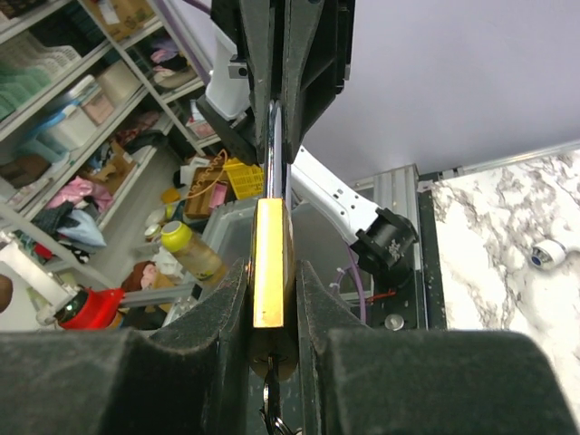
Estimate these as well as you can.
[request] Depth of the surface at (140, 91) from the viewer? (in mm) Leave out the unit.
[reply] 2431
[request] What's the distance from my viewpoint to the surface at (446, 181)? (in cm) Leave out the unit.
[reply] 71.8
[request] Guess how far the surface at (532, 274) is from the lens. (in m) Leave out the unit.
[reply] 0.518
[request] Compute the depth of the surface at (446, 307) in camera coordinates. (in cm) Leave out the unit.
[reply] 54.6
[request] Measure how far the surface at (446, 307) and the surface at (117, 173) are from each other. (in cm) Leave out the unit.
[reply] 210.8
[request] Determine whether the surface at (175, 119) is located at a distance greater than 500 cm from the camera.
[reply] No
